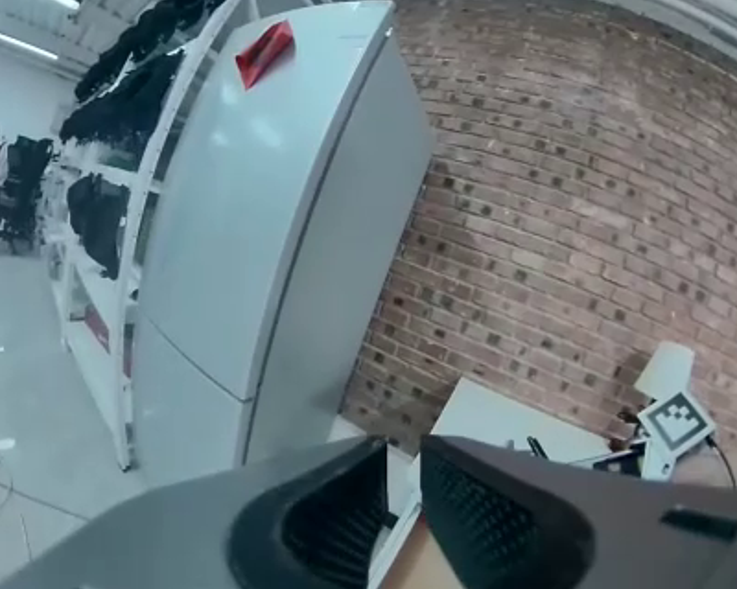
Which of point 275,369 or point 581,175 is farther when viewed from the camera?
point 581,175

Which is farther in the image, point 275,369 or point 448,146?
point 448,146

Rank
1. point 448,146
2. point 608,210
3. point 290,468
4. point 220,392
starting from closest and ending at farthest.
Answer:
1. point 290,468
2. point 220,392
3. point 608,210
4. point 448,146

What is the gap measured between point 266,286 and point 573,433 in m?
0.98

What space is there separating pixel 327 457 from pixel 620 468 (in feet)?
1.10

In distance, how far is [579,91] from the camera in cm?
72.1

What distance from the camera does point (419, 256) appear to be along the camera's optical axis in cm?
99.0

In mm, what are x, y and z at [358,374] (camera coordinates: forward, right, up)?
(1093, -44, -323)

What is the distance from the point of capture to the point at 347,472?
3.10 inches

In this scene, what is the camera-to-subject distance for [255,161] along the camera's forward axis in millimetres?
496

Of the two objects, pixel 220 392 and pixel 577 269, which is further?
pixel 577 269

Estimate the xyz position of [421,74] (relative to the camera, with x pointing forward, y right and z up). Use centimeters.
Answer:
(98.6, 20.1, 94.3)

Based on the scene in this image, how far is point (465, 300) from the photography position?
919 mm

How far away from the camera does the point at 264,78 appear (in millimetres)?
497

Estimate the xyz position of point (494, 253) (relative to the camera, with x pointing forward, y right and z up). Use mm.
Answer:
(877, 427, 143)

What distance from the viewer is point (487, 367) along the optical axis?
884 millimetres

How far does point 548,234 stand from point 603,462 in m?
0.78

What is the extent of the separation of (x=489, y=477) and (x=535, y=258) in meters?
0.93

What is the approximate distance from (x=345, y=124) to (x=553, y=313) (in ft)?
2.70

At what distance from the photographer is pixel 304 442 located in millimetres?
875

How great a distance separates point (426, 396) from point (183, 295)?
2.746ft

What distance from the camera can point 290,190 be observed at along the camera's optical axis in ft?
1.52

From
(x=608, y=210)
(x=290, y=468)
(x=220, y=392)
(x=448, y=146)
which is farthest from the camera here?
(x=448, y=146)
